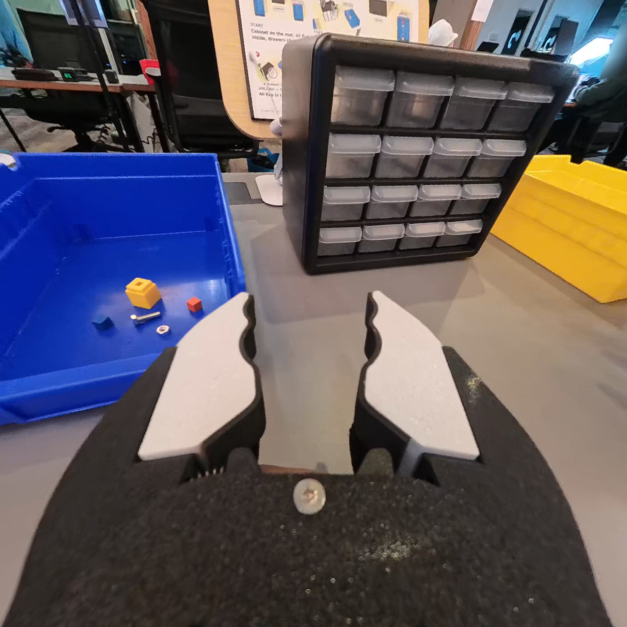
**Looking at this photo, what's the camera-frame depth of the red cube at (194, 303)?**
About 26.7 centimeters

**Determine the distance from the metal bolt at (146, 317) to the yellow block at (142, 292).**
About 2.5 centimeters

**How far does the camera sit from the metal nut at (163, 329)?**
About 25.1 centimeters

